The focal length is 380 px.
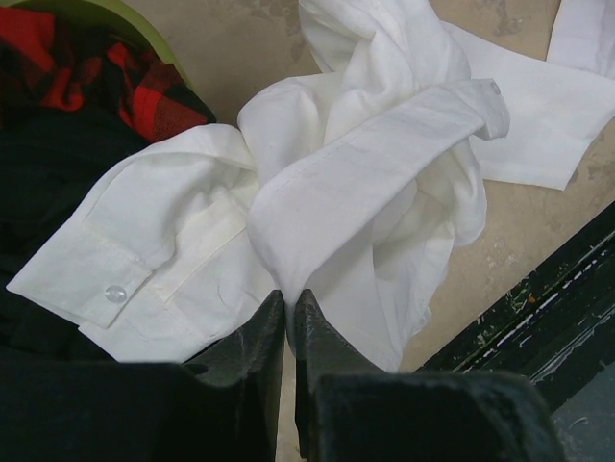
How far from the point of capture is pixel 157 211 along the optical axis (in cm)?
19.6

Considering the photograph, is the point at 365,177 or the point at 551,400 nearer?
the point at 365,177

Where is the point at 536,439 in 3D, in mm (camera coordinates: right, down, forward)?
(19, 17, 31)

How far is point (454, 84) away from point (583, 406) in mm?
446

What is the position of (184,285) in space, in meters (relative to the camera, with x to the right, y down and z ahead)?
(-0.075, 0.030, 0.219)

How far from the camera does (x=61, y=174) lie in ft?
0.723

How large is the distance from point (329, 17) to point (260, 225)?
177 mm

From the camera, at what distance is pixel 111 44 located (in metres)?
0.251

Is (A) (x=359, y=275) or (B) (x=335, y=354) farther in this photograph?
(A) (x=359, y=275)

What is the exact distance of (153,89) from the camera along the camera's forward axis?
202mm

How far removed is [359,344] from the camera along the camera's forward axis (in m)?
0.192

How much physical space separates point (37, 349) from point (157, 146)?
0.149m

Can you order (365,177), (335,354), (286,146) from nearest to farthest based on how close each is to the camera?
(335,354)
(365,177)
(286,146)

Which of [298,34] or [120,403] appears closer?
[120,403]

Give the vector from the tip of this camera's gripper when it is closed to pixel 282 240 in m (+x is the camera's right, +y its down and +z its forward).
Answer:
(-0.003, -0.023, 0.001)

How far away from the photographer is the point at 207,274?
0.708 feet

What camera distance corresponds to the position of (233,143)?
212mm

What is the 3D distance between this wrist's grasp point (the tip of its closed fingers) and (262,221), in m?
0.033

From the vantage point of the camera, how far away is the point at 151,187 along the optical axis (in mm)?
195

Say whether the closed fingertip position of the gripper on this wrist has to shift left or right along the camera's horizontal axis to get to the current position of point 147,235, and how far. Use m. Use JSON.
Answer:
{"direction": "left", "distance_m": 0.080}

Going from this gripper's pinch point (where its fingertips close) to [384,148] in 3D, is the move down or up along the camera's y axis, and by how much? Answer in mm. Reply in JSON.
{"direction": "up", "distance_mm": 65}

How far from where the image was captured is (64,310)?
214 mm

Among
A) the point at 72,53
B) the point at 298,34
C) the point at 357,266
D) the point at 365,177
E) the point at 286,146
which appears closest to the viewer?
the point at 365,177

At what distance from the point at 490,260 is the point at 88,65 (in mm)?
434

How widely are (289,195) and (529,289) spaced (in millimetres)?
409

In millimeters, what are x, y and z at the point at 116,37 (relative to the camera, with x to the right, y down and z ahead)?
(-134, -134, 252)

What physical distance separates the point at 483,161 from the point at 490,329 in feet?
0.659
